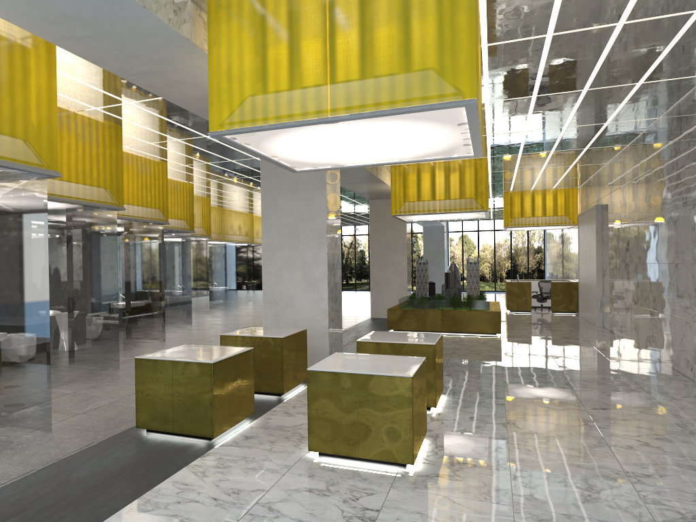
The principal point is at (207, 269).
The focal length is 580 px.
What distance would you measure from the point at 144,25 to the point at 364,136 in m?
3.12

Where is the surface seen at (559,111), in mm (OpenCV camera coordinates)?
(8082, -3615, 13271)

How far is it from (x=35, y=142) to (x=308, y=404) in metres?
5.25

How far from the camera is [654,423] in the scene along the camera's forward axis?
8.80m

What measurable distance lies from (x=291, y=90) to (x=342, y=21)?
3.02 ft

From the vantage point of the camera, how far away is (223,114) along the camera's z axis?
23.7 ft

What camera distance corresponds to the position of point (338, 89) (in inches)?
259

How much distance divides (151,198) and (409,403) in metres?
12.7

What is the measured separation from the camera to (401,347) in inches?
384

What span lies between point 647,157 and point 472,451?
12.3 m

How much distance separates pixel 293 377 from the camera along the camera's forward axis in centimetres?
1120

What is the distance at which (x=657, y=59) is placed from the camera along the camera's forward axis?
10.0 m

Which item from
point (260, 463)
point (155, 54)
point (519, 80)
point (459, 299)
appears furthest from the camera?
point (459, 299)

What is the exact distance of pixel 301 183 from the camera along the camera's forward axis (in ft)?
44.8

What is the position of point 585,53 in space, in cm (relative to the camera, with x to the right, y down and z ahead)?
(624, -356, 954)

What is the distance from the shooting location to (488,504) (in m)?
5.95

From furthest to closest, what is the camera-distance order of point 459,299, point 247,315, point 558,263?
point 558,263
point 247,315
point 459,299

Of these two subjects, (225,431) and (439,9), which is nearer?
(439,9)

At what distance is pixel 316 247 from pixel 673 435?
286 inches

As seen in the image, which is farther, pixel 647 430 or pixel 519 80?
pixel 519 80

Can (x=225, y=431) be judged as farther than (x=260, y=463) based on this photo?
Yes

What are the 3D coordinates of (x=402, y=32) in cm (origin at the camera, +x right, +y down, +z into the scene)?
(212, -257, 627)

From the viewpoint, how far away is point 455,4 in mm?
6033
